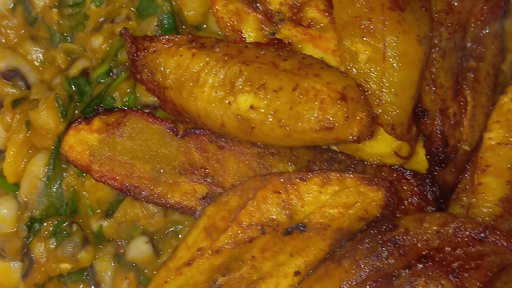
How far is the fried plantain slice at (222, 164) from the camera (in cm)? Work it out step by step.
Edges: (65, 131), (434, 208)
Physical span ≈ 9.9 cm
Apparent span = √((434 - 65)² + (208 - 131)²) = 377 px
Focal length ≈ 910 px
Depth = focal length × physical span / apparent span = 910 × 9.9 / 377 = 23.9 cm
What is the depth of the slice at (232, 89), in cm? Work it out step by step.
Edges: (134, 78), (367, 98)
Physical span ≈ 5.9 cm
Apparent span = √((367 - 134)² + (98 - 78)²) = 234 px
Depth = focal length × physical span / apparent span = 910 × 5.9 / 234 = 22.9 cm
